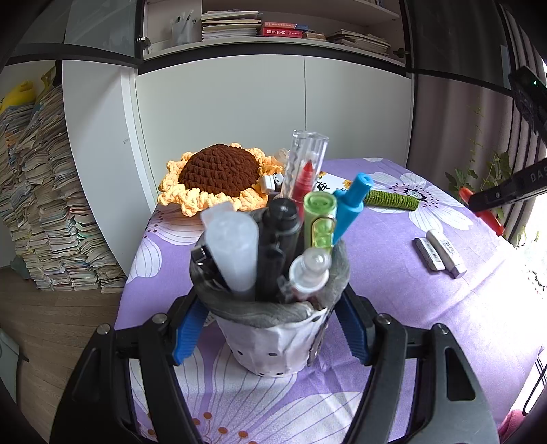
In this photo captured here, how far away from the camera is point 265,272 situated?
67 mm

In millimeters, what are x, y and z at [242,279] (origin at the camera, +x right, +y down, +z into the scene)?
(-11, 19, 68)

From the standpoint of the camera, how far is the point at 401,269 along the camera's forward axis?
0.198 metres

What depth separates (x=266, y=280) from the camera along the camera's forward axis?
6.9 cm

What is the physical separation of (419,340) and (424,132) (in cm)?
102.6

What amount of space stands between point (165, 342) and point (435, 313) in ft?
0.711

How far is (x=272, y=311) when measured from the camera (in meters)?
0.068

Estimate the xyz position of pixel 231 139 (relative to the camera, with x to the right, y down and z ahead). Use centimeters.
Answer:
(-13.2, -26.0, 60.4)

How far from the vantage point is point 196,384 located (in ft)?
0.365

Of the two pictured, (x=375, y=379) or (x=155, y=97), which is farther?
(x=155, y=97)

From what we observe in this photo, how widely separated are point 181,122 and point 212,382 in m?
0.632

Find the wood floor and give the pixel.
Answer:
(61,328)

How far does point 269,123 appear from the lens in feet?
1.998

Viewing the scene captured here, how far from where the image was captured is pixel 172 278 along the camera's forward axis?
20.3cm

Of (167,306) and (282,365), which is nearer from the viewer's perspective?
(282,365)

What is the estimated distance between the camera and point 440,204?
0.312 meters

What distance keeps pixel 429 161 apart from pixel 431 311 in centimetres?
89.8
